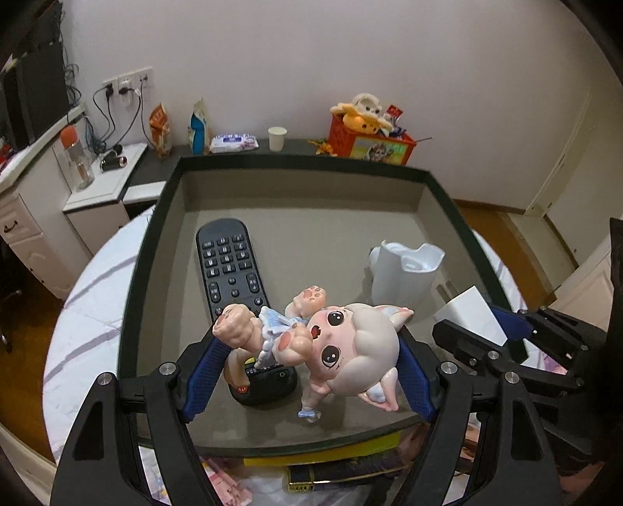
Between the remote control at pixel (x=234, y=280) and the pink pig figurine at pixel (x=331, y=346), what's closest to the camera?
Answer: the pink pig figurine
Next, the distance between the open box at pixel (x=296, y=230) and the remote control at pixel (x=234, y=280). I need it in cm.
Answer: 8.8 centimeters
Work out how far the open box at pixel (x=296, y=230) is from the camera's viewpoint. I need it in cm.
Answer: 23.2 centimeters
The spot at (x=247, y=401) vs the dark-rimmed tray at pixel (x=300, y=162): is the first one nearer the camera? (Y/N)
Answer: Y
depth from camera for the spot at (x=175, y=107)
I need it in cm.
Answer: 74.5 centimeters
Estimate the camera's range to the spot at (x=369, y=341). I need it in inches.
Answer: 3.1 inches
